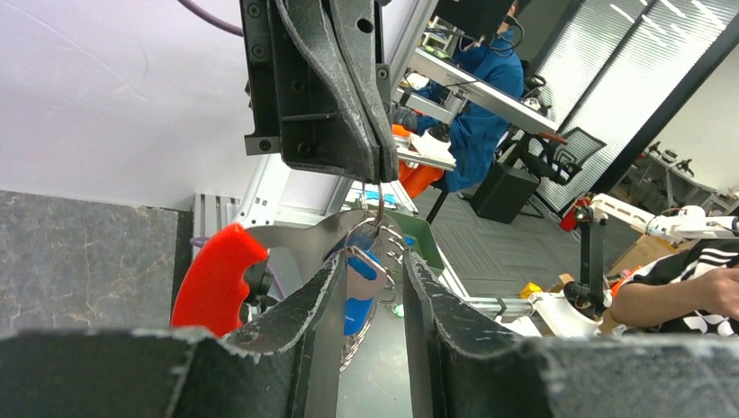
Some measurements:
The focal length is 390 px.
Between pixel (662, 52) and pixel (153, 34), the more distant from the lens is pixel (662, 52).
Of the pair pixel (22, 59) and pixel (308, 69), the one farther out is pixel (22, 59).
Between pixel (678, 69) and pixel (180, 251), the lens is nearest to pixel (180, 251).
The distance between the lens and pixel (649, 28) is 139.1 in.
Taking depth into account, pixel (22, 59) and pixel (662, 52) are 174.5 in apart.
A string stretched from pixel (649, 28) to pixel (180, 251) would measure 175.7 in.
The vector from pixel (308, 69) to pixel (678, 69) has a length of 171.3 in.
